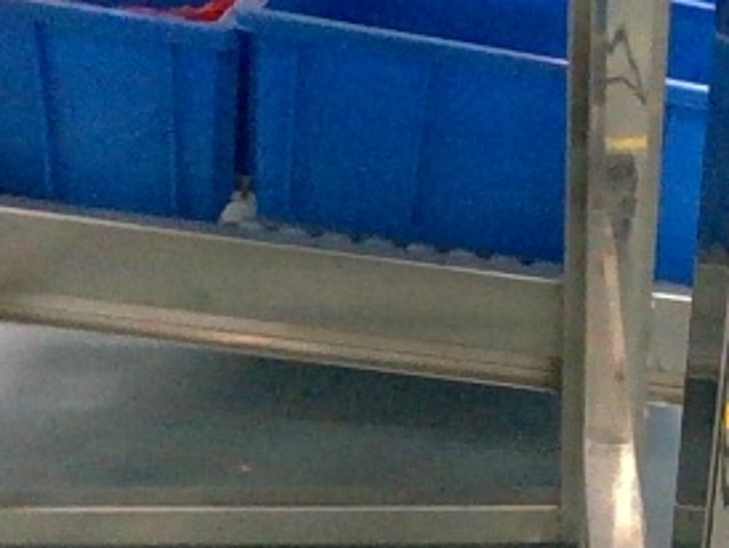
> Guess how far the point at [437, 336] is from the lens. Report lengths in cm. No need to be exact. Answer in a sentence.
Along the camera's viewing axis, the point at [437, 336] is 90 centimetres out.
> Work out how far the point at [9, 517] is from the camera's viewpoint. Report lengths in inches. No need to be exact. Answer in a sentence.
Relative to the camera, the point at [9, 517] sits at a depth of 39 inches.
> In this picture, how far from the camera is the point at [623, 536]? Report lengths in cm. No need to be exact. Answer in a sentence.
The point at [623, 536] has a depth from the camera of 71 centimetres.
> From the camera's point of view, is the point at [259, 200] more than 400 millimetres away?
yes
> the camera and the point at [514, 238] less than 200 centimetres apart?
yes
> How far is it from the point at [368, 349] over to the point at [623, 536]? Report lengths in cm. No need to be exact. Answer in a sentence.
The distance separating the point at [368, 349] and the point at [623, 536] is roughly 29 centimetres.
